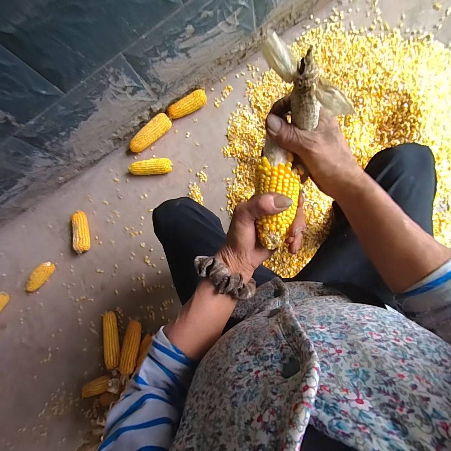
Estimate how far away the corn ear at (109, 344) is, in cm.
87.5
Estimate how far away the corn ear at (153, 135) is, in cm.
90.9
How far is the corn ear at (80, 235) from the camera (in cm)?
95.0
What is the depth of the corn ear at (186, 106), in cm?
90.1
